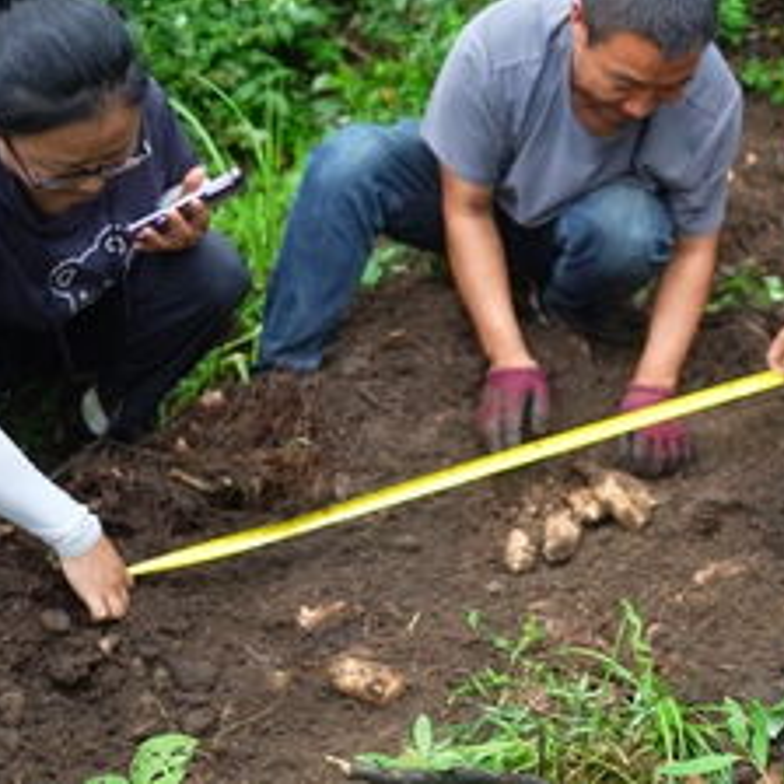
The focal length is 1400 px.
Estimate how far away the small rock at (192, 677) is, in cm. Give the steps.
Edge pixels: (166, 667), (220, 673)
Real size ≈ 10.1 cm
Size in pixels = √((220 - 166)² + (673 - 667)²) = 54 px
Distance = focal length · real size / size in pixels = 1400 · 10.1 / 54 = 261.9 cm
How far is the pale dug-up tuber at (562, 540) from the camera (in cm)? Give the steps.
Edge pixels: (562, 509), (562, 563)
Real size ≈ 11.1 cm
Size in pixels = 563 - 509 = 54 px
Distance = focal length · real size / size in pixels = 1400 · 11.1 / 54 = 287.8 cm
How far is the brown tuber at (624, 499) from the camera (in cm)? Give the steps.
Edge pixels: (600, 470), (644, 527)
Real size ≈ 15.2 cm
Size in pixels = √((644 - 600)² + (527 - 470)²) = 72 px
Distance = focal length · real size / size in pixels = 1400 · 15.2 / 72 = 295.6 cm
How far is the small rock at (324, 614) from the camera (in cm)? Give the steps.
Edge pixels: (294, 618), (347, 611)
Real size ≈ 10.6 cm
Size in pixels = √((347 - 294)² + (618 - 611)²) = 53 px
Distance = focal length · real size / size in pixels = 1400 · 10.6 / 53 = 280.0 cm
